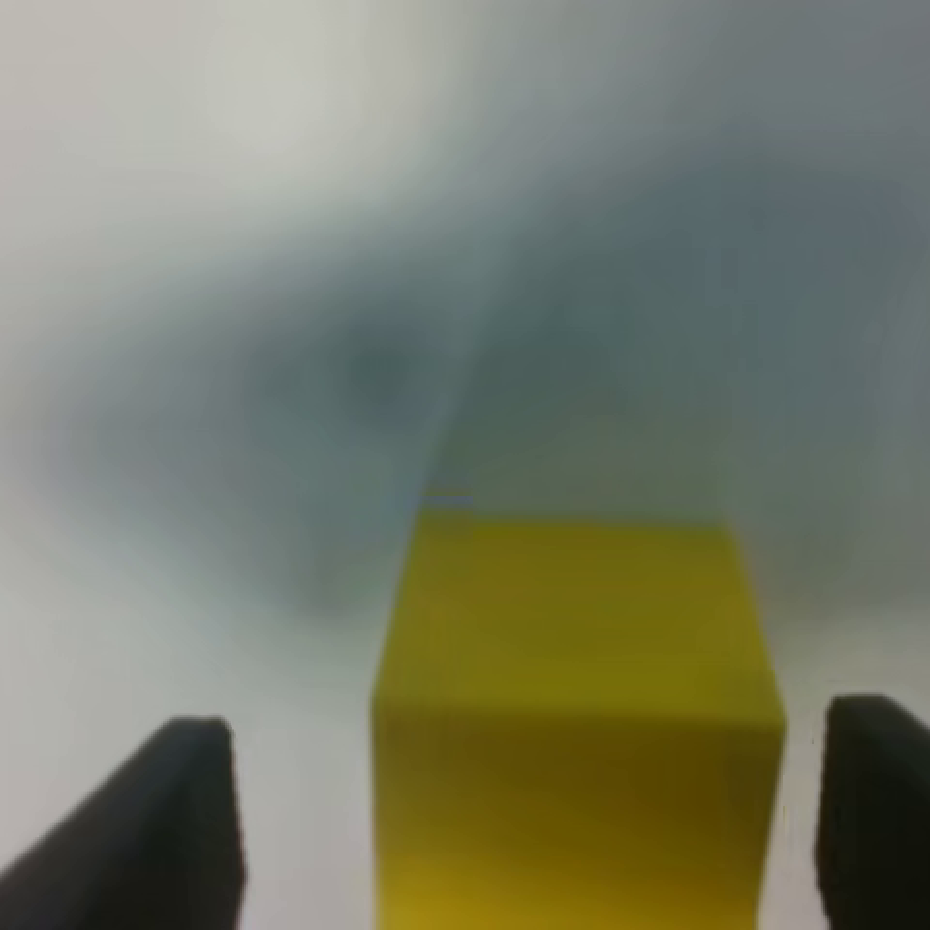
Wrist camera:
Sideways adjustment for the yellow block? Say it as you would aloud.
seven millimetres to the right
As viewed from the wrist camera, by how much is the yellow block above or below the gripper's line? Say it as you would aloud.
nine millimetres up
